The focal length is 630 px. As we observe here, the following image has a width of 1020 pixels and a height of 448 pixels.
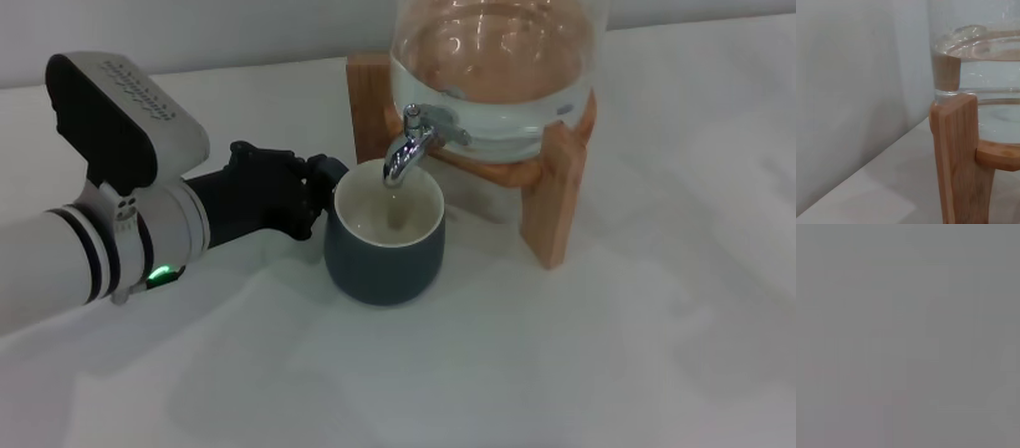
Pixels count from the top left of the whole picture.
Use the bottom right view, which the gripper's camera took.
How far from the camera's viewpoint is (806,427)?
1.425 ft

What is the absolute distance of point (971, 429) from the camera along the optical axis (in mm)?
421

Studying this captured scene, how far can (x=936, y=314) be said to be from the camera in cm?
43.2

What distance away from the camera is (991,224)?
434 millimetres

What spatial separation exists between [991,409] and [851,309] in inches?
4.57

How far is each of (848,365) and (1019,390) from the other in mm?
116

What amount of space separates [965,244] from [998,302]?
1.79 inches

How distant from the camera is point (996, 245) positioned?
1.416 feet

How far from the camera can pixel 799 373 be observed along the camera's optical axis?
0.44 meters

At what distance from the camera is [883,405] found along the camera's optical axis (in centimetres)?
43.0

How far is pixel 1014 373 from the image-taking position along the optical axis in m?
0.42

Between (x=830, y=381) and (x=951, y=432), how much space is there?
8.9 centimetres

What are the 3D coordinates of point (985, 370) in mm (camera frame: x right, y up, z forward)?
(51, -23, 424)

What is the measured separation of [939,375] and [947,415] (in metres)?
0.03

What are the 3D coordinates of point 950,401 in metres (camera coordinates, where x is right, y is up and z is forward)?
(0.028, -0.043, 0.425)

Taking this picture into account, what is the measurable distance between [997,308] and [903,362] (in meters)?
0.07

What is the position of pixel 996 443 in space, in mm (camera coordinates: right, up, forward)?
(57, -70, 419)

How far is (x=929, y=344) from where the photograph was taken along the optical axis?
0.43m
